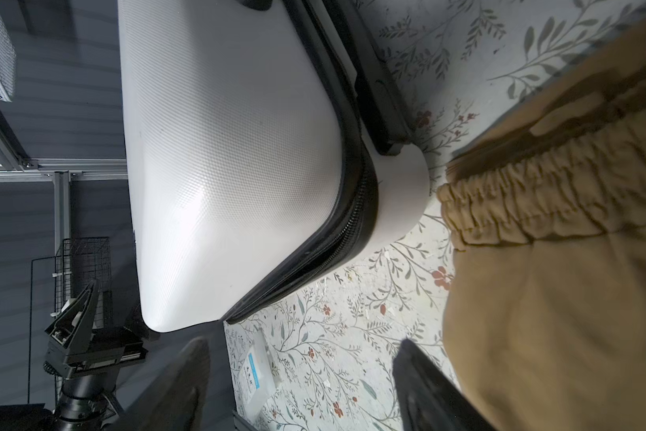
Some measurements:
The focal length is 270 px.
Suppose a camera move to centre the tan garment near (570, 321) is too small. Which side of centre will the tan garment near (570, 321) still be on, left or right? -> right
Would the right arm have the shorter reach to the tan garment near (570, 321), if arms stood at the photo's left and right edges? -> yes
